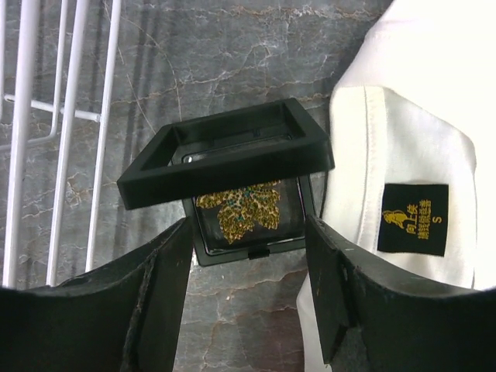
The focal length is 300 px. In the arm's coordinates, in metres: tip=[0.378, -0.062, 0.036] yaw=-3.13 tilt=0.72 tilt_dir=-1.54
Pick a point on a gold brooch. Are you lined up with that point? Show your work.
Gold brooch: pixel (239, 211)
Spot straight below the gripper: (249, 219)
Error right in the picture ≈ -0.005 m
Error up in the picture ≈ 0.005 m
Picture right, in the arm's axes = (cos(yaw), sin(yaw)) = (cos(-3.13), sin(-3.13)) = (-1.000, -0.012)
Picture up, in the arm's axes = (-sin(yaw), cos(yaw)) = (0.012, -1.000)
Move = error right * picture right + error up * picture up = -0.005 * (-1.000, -0.012) + 0.005 * (0.012, -1.000) = (0.005, -0.005) m
Goal = tip + move = (0.378, -0.062) + (0.005, -0.005) = (0.383, -0.067) m
Length of the move = sqrt(0.005^2 + (-0.005)^2) = 0.007 m
Lined up (within 0.02 m)? 0.007 < 0.02, so yes
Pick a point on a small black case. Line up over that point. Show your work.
Small black case: pixel (232, 249)
Spot straight below the gripper: (249, 219)
Error right in the picture ≈ -0.009 m
Error up in the picture ≈ -0.018 m
Picture right, in the arm's axes = (cos(yaw), sin(yaw)) = (cos(-3.13), sin(-3.13)) = (-1.000, -0.012)
Picture up, in the arm's axes = (-sin(yaw), cos(yaw)) = (0.012, -1.000)
Move = error right * picture right + error up * picture up = -0.009 * (-1.000, -0.012) + (-0.018) * (0.012, -1.000) = (0.009, 0.018) m
Goal = tip + move = (0.378, -0.062) + (0.009, 0.018) = (0.387, -0.044) m
Length of the move = sqrt(0.009^2 + 0.018^2) = 0.02012 m
Lined up before the move (within 0.02 m)? 0.02012 >= 0.02, so no
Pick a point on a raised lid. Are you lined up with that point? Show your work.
Raised lid: pixel (225, 155)
Spot straight below the gripper: (249, 219)
Error right in the picture ≈ -0.006 m
Error up in the picture ≈ 0.037 m
Picture right, in the arm's axes = (cos(yaw), sin(yaw)) = (cos(-3.13), sin(-3.13)) = (-1.000, -0.012)
Picture up, in the arm's axes = (-sin(yaw), cos(yaw)) = (0.012, -1.000)
Move = error right * picture right + error up * picture up = -0.006 * (-1.000, -0.012) + 0.037 * (0.012, -1.000) = (0.006, -0.037) m
Goal = tip + move = (0.378, -0.062) + (0.006, -0.037) = (0.384, -0.099) m
Length of the move = sqrt(0.006^2 + (-0.037)^2) = 0.037 m
Lined up (within 0.02 m)? 0.037 >= 0.02, so no
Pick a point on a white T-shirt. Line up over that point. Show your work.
White T-shirt: pixel (411, 85)
Spot straight below the gripper: (249, 219)
Error right in the picture ≈ 0.081 m
Error up in the picture ≈ 0.068 m
Picture right, in the arm's axes = (cos(yaw), sin(yaw)) = (cos(-3.13), sin(-3.13)) = (-1.000, -0.012)
Picture up, in the arm's axes = (-sin(yaw), cos(yaw)) = (0.012, -1.000)
Move = error right * picture right + error up * picture up = 0.081 * (-1.000, -0.012) + 0.068 * (0.012, -1.000) = (-0.080, -0.069) m
Goal = tip + move = (0.378, -0.062) + (-0.080, -0.069) = (0.298, -0.131) m
Length of the move = sqrt((-0.080)^2 + (-0.069)^2) = 0.106 m
Lined up before the move (within 0.02 m)? 0.106 >= 0.02, so no
